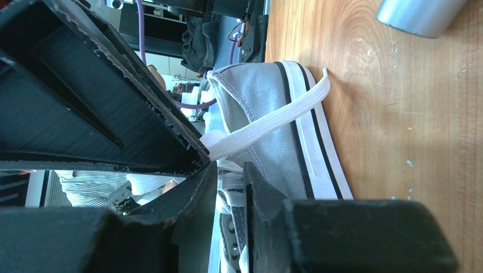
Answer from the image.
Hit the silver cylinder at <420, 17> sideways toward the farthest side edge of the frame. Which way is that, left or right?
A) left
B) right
A

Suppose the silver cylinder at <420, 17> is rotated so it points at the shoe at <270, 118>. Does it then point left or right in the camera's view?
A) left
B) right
A

